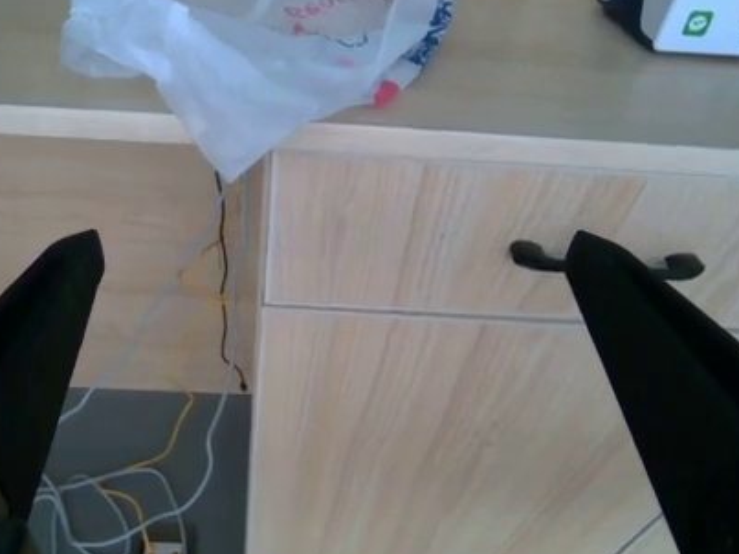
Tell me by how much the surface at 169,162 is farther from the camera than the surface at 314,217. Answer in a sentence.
The offset in depth of the surface at 169,162 relative to the surface at 314,217 is 476 mm.

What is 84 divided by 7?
It is 12.

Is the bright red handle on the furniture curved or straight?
The handle isn't red; it is black, and its middle is hidden behind the gripper finger.

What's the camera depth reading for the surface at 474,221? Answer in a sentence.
In camera coordinates, the surface at 474,221 has a depth of 384 mm.

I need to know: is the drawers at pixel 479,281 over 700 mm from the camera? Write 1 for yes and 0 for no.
0

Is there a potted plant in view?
No, there is no potted plant in view.

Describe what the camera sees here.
Two black gripper fingers reach in from the sides in front of light wood-grain furniture. A crumpled, mostly white plastic bag lies on top, and part of a white object with a green mark shows in the upper right corner. On the left, white, yellow and black cables hang down toward a grey floor.

